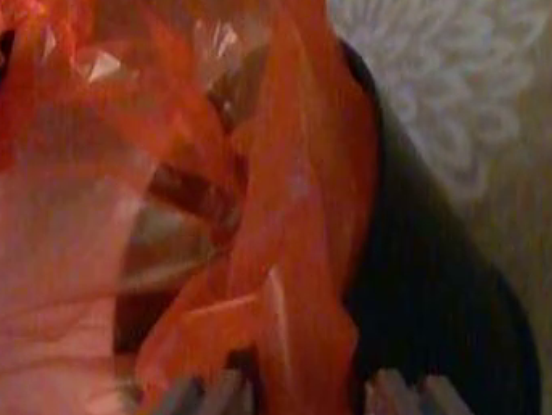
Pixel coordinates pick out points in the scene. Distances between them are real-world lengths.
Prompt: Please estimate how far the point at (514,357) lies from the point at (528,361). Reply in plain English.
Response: Close to 0.050m.

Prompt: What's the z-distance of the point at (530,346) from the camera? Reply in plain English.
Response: Maybe 0.446m.

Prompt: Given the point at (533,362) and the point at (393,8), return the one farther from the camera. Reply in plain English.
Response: That's the point at (393,8).

